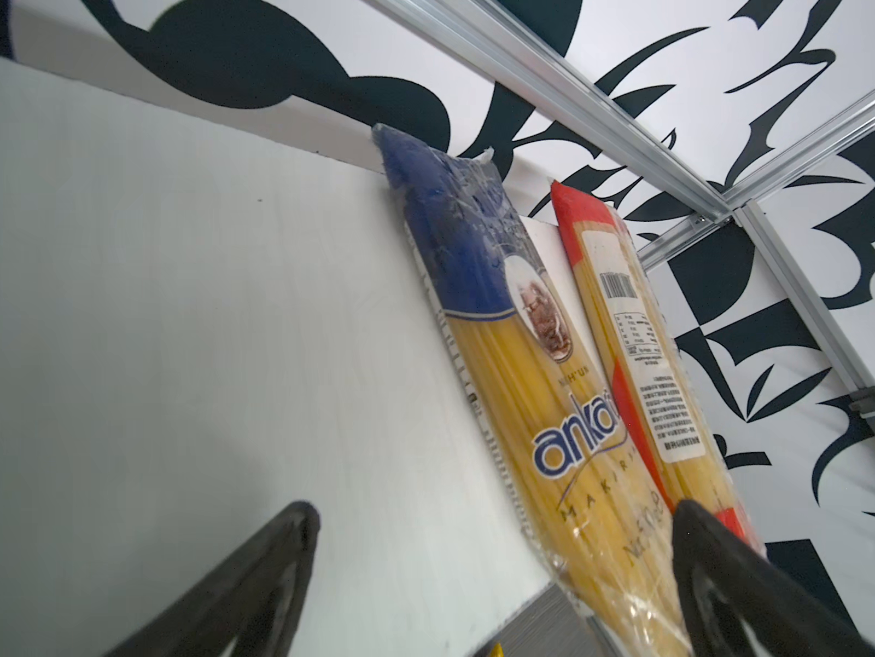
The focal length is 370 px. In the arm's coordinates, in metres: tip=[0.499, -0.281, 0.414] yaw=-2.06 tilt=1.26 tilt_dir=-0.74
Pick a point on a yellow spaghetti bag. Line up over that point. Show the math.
Yellow spaghetti bag: pixel (594, 514)
Where the gripper would land: (408, 549)
Error right in the picture ≈ 0.064 m
Error up in the picture ≈ 0.014 m
Picture right, in the arm's axes = (cos(yaw), sin(yaw)) = (cos(-2.06), sin(-2.06)) = (-0.470, -0.883)
Picture up, in the arm's axes = (-sin(yaw), cos(yaw)) = (0.883, -0.470)
Move = error right × picture right + error up × picture up = 0.064 × (-0.470, -0.883) + 0.014 × (0.883, -0.470) = (-0.018, -0.063) m
New position = tip + move = (0.499, -0.281) + (-0.018, -0.063) = (0.481, -0.344) m
Length of the move = √((-0.018)² + (-0.063)²) = 0.066 m
Already lined up (within 0.02 m)? 0.066 ≥ 0.02, so no
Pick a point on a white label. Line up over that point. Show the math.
White label: pixel (667, 411)
Where the gripper would land: (408, 549)
Error right in the picture ≈ 0.148 m
Error up in the picture ≈ 0.079 m
Picture right, in the arm's axes = (cos(yaw), sin(yaw)) = (cos(-2.06), sin(-2.06)) = (-0.470, -0.883)
Picture up, in the arm's axes = (-sin(yaw), cos(yaw)) = (0.883, -0.470)
Move = error right × picture right + error up × picture up = 0.148 × (-0.470, -0.883) + 0.079 × (0.883, -0.470) = (0.000, -0.168) m
New position = tip + move = (0.499, -0.281) + (0.000, -0.168) = (0.499, -0.449) m
Length of the move = √(0.000² + (-0.168)²) = 0.168 m
Already lined up (within 0.02 m)? 0.168 ≥ 0.02, so no
